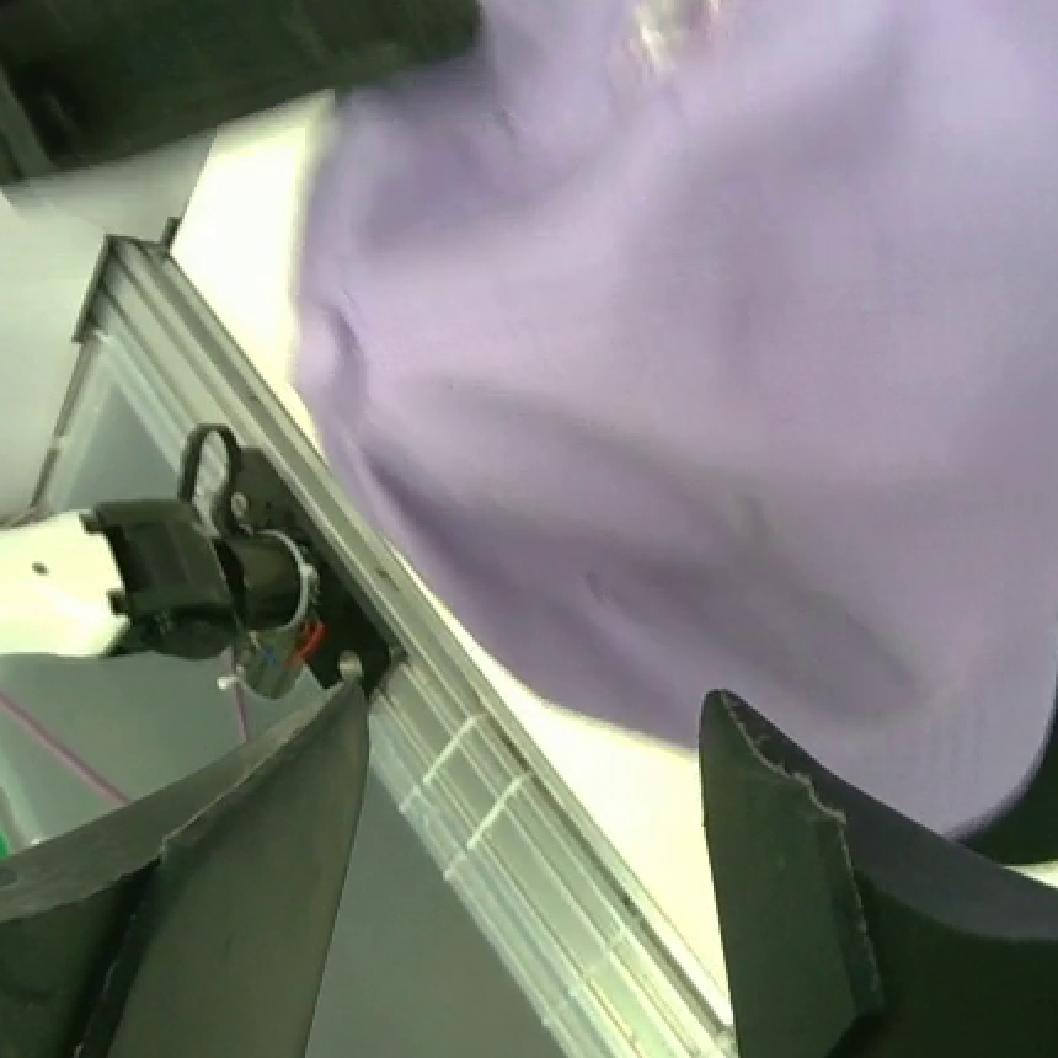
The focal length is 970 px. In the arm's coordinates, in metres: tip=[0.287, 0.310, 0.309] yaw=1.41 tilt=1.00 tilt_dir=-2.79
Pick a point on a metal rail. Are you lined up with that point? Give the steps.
Metal rail: at (449, 739)
Spot straight below the gripper: (728, 670)
Gap right in the image ≈ -0.309 m
Gap up in the image ≈ -0.093 m
Image right, in the arm's axes = (cos(yaw), sin(yaw)) = (cos(1.41), sin(1.41)) = (0.160, 0.987)
Image up, in the arm's axes = (-sin(yaw), cos(yaw)) = (-0.987, 0.160)
Move = gap right × image right + gap up × image up = -0.309 × (0.160, 0.987) + (-0.093) × (-0.987, 0.160) = (0.042, -0.320) m
New position = tip + move = (0.287, 0.310) + (0.042, -0.320) = (0.329, -0.010) m
Length of the move = √(0.042² + (-0.320)²) = 0.323 m
Lined up (within 0.02 m)? 0.323 ≥ 0.02, so no
